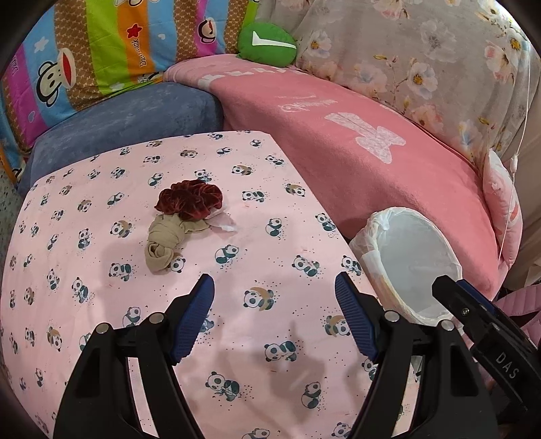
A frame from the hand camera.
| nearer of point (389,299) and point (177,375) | point (177,375) |
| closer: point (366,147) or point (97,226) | point (97,226) |
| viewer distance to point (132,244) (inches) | 9 |
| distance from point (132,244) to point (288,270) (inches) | 8 |
